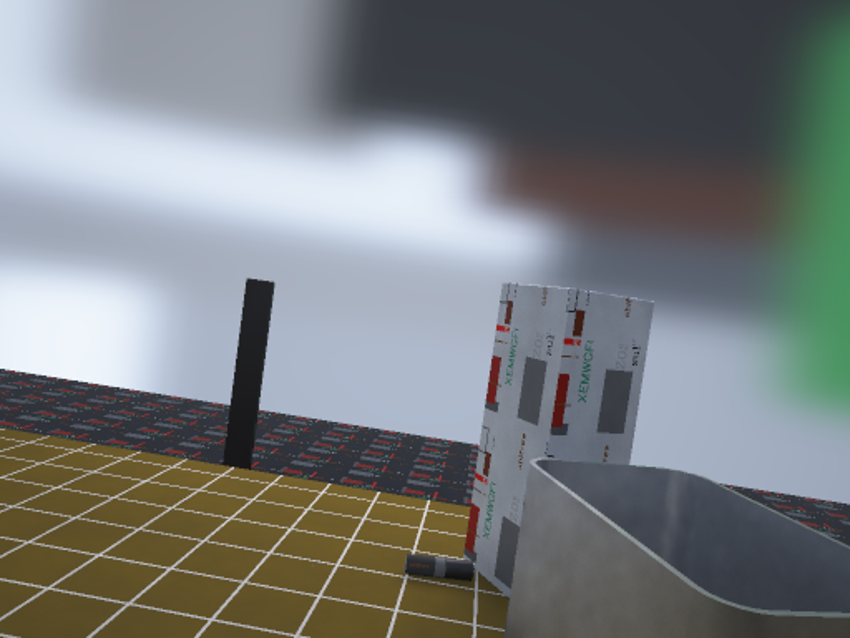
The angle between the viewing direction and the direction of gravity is 88 deg.
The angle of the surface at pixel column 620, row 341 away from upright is 0 deg.
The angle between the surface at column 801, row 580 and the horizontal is 90 deg.
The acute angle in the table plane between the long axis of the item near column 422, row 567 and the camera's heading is 86 deg.
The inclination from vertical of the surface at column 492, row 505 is 0 deg.
